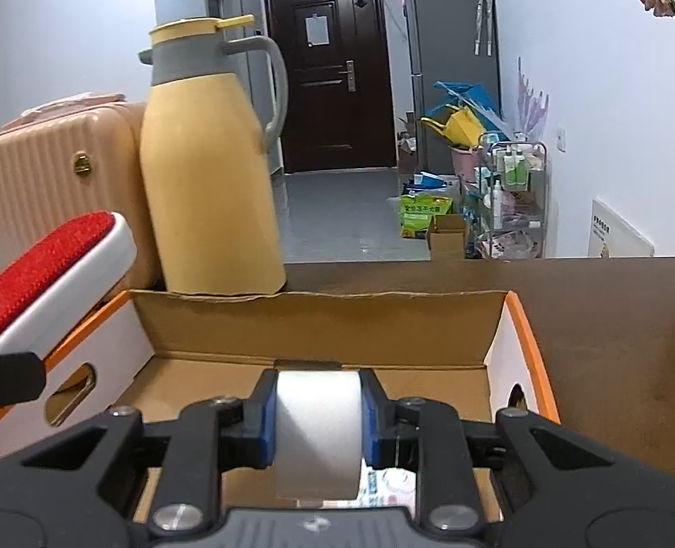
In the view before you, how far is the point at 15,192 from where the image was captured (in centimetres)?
46.7

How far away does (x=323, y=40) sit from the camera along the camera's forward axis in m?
4.249

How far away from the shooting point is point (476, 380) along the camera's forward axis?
35.1 centimetres

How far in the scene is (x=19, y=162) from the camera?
1.483 ft

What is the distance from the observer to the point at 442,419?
9.1cm

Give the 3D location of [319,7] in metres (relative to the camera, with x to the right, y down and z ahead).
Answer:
(-0.160, -2.642, 4.127)

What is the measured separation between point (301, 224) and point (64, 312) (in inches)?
127.91

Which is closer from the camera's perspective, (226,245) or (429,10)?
(226,245)

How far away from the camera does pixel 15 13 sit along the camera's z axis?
7.662ft

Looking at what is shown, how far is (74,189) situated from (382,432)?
488 mm

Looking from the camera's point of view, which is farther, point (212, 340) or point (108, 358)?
point (212, 340)

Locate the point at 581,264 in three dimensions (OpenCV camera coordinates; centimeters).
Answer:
(30.4, -1.1, 52.9)

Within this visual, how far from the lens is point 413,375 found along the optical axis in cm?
36.6

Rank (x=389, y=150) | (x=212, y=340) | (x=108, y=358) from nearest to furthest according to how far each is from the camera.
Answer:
1. (x=108, y=358)
2. (x=212, y=340)
3. (x=389, y=150)

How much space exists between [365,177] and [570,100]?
3.037 meters

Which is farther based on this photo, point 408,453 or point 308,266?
point 308,266

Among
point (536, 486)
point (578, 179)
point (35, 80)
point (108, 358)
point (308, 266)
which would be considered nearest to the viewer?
point (536, 486)

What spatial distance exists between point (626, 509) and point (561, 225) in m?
1.880

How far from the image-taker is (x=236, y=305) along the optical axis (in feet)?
1.246

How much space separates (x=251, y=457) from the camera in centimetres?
9.5

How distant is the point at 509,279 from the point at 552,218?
4.986ft

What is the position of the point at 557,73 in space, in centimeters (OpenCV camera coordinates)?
(86.6, -77.8, 156.9)

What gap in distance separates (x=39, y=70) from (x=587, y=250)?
10.904 ft
